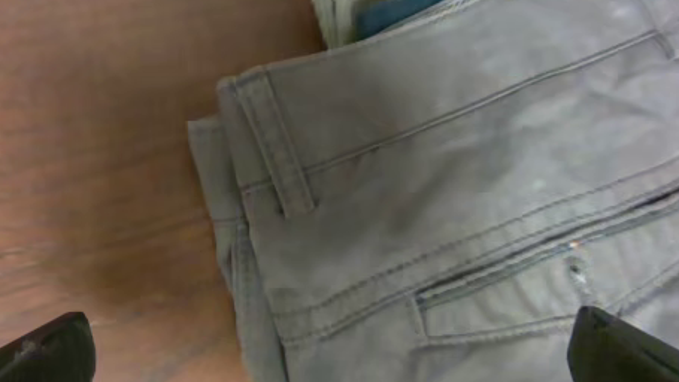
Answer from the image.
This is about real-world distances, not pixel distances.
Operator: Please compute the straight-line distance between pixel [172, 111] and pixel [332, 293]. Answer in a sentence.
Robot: A straight line from pixel [172, 111] to pixel [332, 293] would be 8.9 centimetres long.
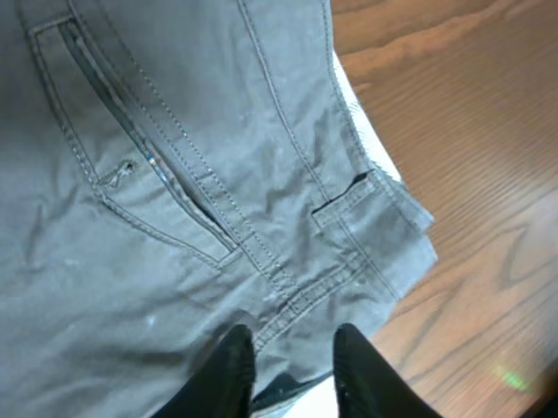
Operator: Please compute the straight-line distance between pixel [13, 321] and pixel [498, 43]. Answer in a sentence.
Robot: A straight line from pixel [13, 321] to pixel [498, 43] would be 37.4 centimetres long.
